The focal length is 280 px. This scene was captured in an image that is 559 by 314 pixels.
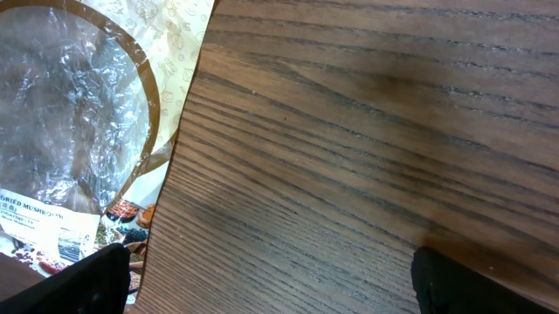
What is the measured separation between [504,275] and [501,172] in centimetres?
3.6

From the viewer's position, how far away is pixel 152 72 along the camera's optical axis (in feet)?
0.407

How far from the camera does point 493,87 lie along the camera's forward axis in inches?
3.45

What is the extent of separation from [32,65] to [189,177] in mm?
83

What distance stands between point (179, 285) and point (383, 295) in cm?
10.8

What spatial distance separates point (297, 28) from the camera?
0.356ft

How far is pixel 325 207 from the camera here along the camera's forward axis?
0.116m

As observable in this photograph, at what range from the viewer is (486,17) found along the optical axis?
8.6 centimetres

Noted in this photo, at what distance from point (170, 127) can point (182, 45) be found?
38 millimetres

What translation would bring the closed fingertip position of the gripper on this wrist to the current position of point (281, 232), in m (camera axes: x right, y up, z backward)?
(0.002, 0.001, -0.031)

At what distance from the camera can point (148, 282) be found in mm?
168

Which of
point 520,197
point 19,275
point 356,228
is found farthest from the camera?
point 19,275

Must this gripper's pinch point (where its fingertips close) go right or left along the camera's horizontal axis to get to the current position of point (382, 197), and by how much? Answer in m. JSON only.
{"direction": "right", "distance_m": 0.040}

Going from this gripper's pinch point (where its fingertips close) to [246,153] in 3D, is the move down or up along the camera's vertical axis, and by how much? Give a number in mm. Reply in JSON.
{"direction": "up", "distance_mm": 36}

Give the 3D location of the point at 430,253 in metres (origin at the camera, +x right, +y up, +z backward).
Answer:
(0.048, -0.030, -0.087)

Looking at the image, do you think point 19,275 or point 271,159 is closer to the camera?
point 271,159

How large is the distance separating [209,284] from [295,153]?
8.7 cm

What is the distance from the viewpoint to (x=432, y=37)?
9.2cm

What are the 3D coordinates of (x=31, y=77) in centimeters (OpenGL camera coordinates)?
(-10.9, 3.5, -12.4)

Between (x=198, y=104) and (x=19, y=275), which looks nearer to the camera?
(x=198, y=104)

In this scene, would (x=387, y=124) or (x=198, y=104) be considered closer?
(x=387, y=124)

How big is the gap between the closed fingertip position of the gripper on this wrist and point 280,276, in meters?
0.041

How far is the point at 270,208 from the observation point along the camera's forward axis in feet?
0.414

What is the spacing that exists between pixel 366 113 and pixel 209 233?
94mm

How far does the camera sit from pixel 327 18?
4.09 inches

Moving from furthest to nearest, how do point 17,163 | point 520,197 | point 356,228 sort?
point 17,163 → point 356,228 → point 520,197

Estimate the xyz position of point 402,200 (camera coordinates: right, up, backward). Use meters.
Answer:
(0.046, -0.016, -0.104)
